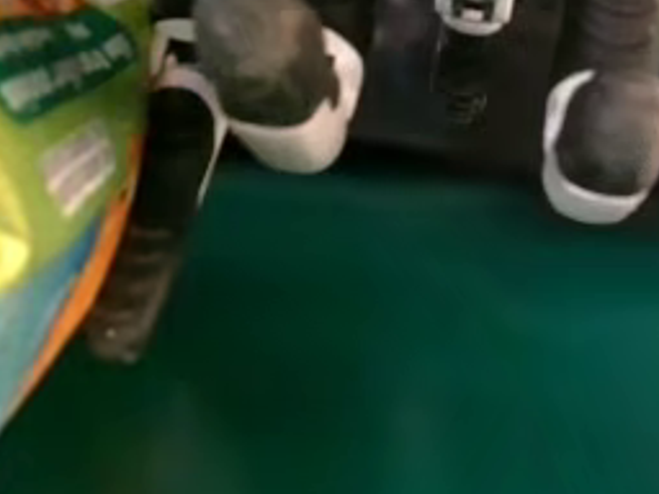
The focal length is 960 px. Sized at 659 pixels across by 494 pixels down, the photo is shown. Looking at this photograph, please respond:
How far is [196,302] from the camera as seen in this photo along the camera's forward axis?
0.578 ft

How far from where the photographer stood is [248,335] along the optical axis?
0.159 m

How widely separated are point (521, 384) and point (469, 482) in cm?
2.6

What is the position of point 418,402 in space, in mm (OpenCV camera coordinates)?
(12, 21, 130)

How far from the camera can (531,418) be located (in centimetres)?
12.3

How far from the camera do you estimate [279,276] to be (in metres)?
0.185

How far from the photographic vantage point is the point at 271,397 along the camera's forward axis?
5.37 inches

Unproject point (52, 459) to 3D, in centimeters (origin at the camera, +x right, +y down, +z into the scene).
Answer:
(-3.6, 2.8, 12.4)

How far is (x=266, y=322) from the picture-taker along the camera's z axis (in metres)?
0.163

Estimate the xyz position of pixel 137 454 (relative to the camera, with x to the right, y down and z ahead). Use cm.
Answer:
(-2.5, 2.7, 12.4)

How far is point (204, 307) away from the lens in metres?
0.174

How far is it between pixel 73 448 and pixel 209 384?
0.079 ft

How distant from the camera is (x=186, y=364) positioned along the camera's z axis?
15.0 centimetres

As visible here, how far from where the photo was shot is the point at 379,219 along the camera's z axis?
214 mm
